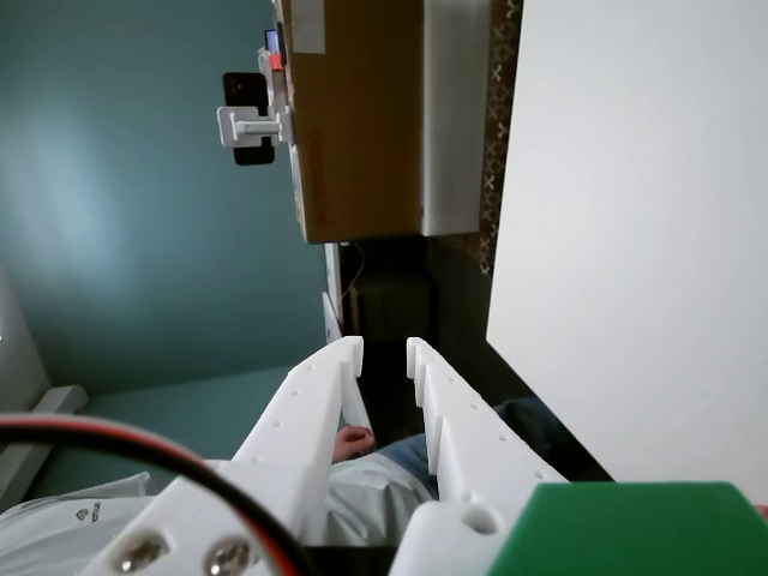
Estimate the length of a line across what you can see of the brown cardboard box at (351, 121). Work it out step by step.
Physical size ≈ 22.2 cm
Edge pixels: (293, 121), (420, 121)
Size in pixels = 420 - 293 = 127 px
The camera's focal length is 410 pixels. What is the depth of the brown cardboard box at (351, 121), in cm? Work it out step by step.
Depth = focal length * physical size / size in pixels = 410 * 22.2 / 127 = 71.7 cm
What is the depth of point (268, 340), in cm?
285.9
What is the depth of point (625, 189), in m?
0.293
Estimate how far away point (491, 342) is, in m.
0.540
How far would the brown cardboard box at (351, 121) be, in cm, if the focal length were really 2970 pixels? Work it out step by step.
Depth = focal length * physical size / size in pixels = 2970 * 22.2 / 127 = 519.2 cm
